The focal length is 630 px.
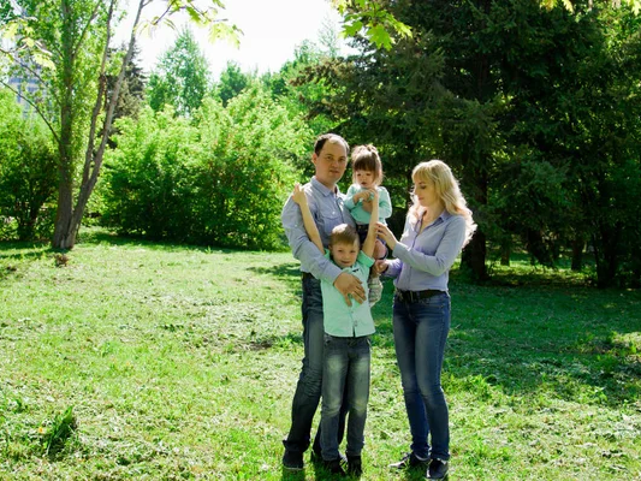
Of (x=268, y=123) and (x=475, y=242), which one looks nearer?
(x=475, y=242)

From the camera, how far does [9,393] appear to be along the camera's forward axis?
474cm

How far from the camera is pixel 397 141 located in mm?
13352

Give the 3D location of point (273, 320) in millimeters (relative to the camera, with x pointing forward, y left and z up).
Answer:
(8538, 638, -1089)

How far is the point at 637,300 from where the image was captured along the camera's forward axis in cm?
1254

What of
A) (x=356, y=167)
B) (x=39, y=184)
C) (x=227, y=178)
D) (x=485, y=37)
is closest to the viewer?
(x=356, y=167)

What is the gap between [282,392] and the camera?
18.3 ft

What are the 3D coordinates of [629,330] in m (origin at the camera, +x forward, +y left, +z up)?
(8.95, -4.46, -1.29)

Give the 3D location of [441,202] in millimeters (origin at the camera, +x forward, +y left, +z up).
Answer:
(3839, -748, 233)

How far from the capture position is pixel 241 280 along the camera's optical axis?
1210 centimetres

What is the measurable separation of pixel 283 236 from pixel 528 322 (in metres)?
16.6

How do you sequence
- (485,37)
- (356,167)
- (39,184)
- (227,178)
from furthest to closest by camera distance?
(227,178), (39,184), (485,37), (356,167)

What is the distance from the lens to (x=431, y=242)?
12.6 feet

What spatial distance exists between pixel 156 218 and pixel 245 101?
7008mm

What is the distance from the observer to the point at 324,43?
141ft

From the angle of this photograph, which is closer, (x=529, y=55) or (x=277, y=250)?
(x=529, y=55)

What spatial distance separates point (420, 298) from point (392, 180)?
12382 millimetres

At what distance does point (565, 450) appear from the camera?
173 inches

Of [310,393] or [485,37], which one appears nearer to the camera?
[310,393]

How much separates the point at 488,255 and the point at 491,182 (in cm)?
259

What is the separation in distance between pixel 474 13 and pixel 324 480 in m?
11.3

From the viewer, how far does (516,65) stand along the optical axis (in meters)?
13.5

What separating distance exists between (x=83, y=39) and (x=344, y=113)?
641cm
